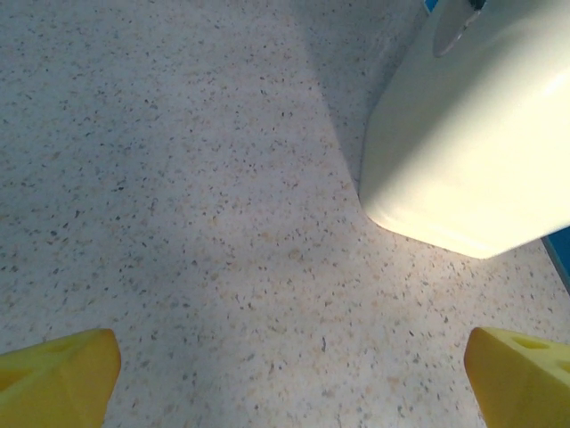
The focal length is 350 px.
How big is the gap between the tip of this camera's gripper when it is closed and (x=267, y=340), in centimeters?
10.4

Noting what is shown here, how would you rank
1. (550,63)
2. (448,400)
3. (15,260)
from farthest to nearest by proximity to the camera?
(448,400), (15,260), (550,63)

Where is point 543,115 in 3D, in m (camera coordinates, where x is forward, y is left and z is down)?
(0.151, -0.113, -0.045)

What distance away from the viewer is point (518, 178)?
18.4 cm

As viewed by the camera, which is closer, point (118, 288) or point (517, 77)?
point (517, 77)

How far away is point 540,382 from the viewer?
6.8 cm

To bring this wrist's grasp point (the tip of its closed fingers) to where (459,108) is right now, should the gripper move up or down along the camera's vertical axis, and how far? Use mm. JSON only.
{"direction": "up", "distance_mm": 87}

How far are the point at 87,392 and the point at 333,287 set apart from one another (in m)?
0.154

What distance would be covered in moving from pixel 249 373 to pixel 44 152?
0.582 ft

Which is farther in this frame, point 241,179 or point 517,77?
point 241,179

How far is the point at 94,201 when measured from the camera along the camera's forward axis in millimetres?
203

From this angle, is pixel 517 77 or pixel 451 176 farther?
pixel 451 176

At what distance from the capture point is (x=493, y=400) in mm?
82

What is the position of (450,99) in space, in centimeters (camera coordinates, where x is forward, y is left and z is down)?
(17.0, -8.0, -5.8)

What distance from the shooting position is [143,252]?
196 millimetres

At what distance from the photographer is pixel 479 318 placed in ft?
0.759

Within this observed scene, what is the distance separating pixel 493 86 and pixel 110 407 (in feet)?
0.736

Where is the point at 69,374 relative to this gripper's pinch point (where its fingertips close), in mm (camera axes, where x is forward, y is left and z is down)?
(-18, 49, -1)

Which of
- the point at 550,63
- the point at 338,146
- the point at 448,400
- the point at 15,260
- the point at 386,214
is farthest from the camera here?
the point at 338,146

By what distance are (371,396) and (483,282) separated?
0.392ft

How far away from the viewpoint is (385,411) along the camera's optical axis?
189 millimetres

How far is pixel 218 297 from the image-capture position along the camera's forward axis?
19.5 centimetres

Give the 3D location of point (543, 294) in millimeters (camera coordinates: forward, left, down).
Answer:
(254, -190, 57)

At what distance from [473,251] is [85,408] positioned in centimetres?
24.7

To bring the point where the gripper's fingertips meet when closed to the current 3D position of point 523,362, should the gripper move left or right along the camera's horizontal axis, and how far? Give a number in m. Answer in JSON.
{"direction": "right", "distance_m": 0.048}

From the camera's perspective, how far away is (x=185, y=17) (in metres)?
0.295
